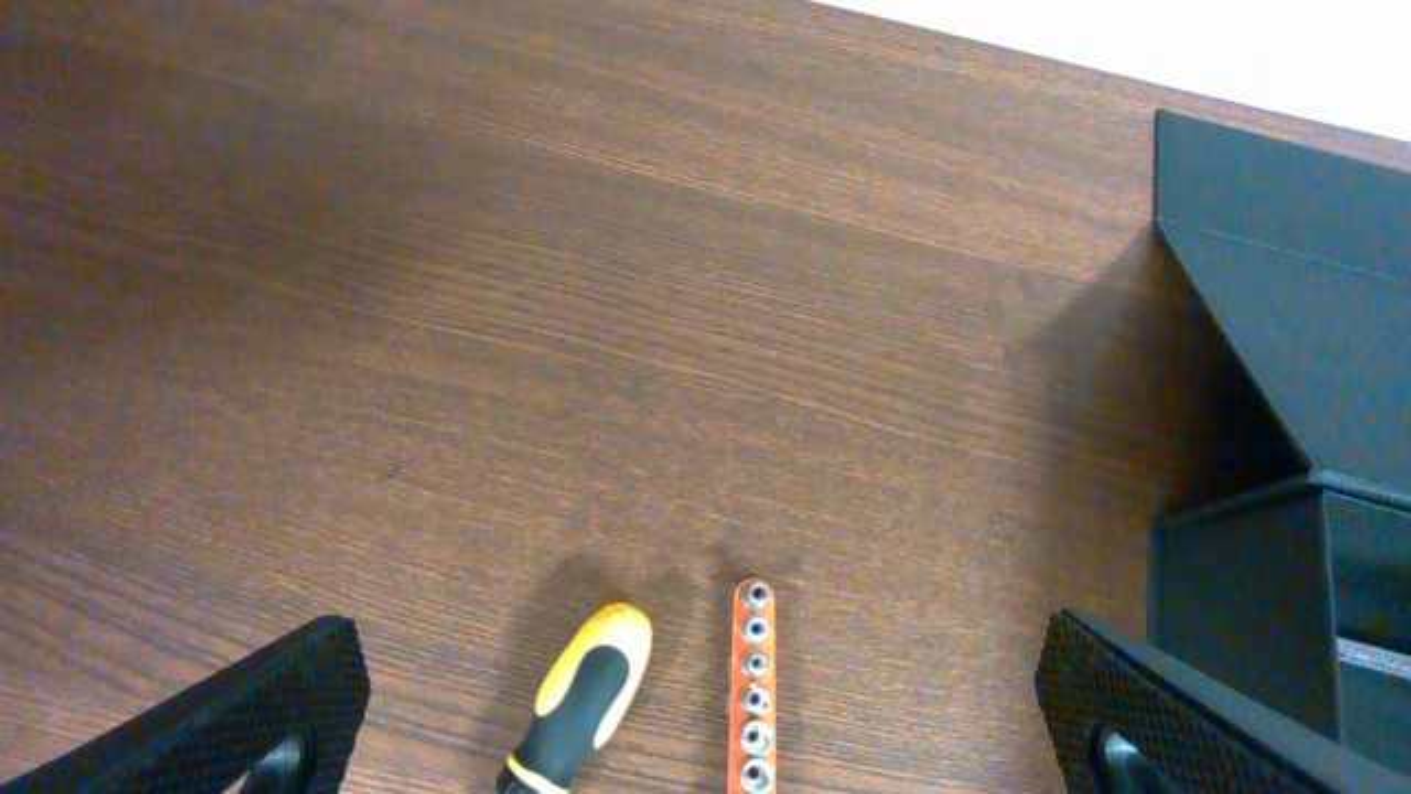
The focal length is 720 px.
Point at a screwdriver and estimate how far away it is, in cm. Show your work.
Location: (589, 684)
Edge pixels: (540, 686), (617, 725)
Apparent size = sqrt((617 - 540)^2 + (725 - 686)^2) = 86 px
Real size ≈ 3.0 cm
Distance from the camera = focal length * real size / apparent size = 720 * 3.0 / 86 = 25.1 cm
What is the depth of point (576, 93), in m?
0.38
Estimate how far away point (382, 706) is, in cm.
26.4
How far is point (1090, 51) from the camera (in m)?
0.41
